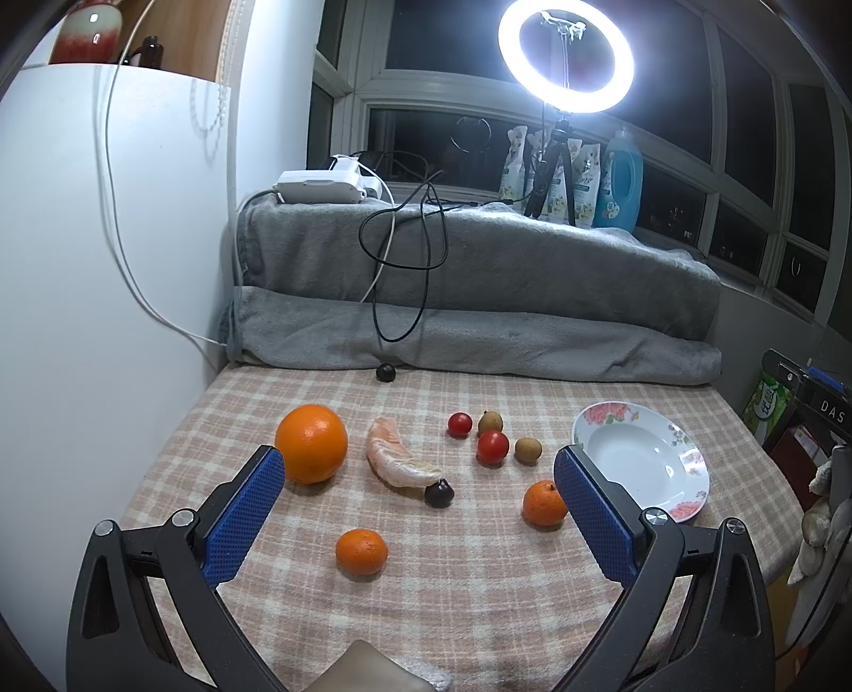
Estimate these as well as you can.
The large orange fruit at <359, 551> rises 3.0 cm from the table.
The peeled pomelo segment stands 2.7 cm high.
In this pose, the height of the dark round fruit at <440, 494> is 1.5 cm.
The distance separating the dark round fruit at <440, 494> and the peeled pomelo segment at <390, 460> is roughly 5.1 cm.
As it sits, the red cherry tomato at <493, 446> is 2.6 cm tall.
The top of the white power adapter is 25.7 cm above the table.
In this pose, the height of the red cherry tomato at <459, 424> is 1.8 cm.
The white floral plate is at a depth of 31.1 cm.
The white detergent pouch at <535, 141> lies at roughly 61.9 cm from the camera.
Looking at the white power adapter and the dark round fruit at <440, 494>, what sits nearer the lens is the dark round fruit.
